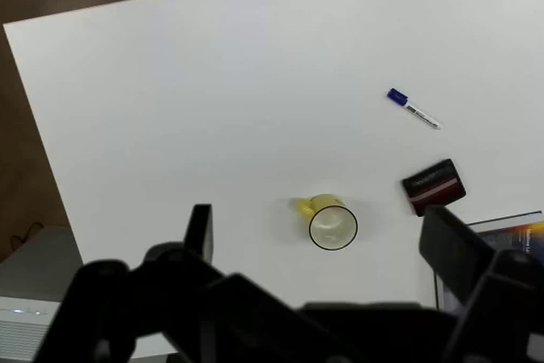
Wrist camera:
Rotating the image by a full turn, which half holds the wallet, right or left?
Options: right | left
right
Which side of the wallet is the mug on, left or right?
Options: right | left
left
